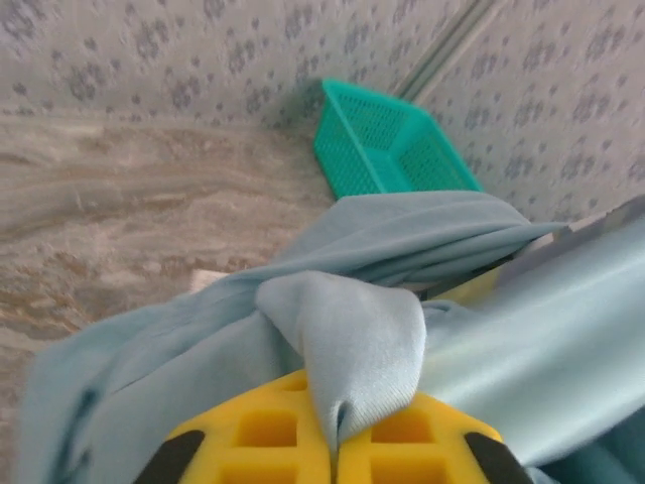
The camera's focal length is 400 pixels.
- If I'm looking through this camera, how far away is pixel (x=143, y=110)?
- About 50.1 centimeters.
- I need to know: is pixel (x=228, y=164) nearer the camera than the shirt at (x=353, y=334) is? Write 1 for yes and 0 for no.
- 0
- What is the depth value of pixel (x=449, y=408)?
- 7.1 centimeters or so.
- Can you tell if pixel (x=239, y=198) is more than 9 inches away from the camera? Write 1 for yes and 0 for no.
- 1
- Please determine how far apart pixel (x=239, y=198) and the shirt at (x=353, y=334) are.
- Looks like 44.5 centimeters.
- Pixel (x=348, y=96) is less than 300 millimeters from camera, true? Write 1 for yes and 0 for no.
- 0
